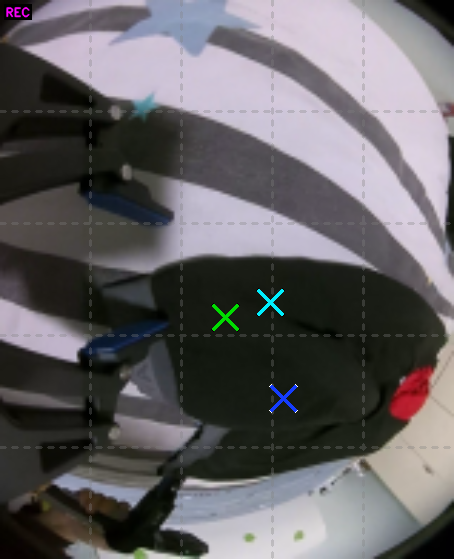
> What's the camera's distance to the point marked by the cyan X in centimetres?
12.8
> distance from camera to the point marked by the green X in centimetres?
12.1
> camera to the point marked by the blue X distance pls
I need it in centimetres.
11.9
